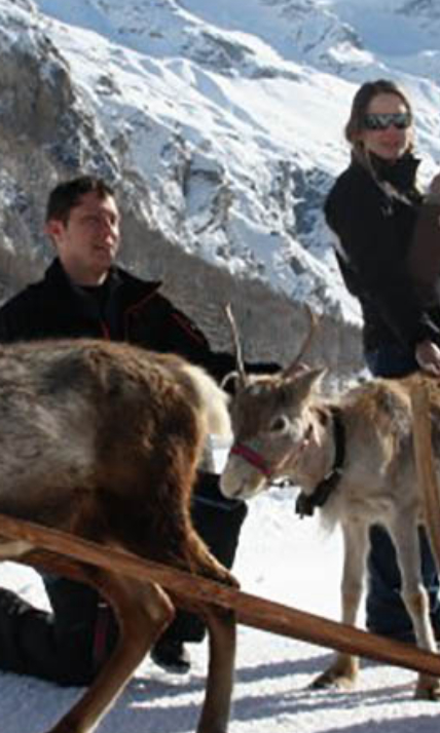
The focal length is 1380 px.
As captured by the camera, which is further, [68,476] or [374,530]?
[374,530]

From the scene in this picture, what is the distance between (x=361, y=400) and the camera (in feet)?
24.6

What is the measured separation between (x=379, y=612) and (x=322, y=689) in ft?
5.28

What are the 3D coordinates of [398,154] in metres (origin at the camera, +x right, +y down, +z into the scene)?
(0.98, -1.17, 7.63)

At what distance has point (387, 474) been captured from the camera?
7.36 metres

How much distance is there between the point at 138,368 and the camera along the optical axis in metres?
5.43

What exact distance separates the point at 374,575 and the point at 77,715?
333 cm

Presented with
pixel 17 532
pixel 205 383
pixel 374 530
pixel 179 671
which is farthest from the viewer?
pixel 374 530

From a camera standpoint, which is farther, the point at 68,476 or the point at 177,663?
the point at 177,663

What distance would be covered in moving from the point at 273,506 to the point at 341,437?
25.2 feet

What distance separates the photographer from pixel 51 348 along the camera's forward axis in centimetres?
550

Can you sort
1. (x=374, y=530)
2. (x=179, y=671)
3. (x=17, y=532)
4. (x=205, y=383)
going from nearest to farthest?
(x=17, y=532)
(x=205, y=383)
(x=179, y=671)
(x=374, y=530)

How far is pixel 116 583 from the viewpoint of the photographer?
17.8 feet

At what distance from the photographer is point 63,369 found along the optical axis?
5.34 metres

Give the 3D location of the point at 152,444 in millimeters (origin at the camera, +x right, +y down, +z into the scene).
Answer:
(-258, 297, 5288)

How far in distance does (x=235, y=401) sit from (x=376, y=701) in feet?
5.21

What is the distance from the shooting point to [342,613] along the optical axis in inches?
288

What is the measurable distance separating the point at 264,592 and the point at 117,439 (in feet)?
18.5

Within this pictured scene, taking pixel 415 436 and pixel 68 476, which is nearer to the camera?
pixel 68 476

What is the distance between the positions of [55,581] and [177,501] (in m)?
1.58

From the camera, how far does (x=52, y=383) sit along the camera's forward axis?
17.3 feet

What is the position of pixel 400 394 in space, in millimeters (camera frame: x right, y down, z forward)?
(986, 154, 7586)

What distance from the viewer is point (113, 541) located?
17.4ft
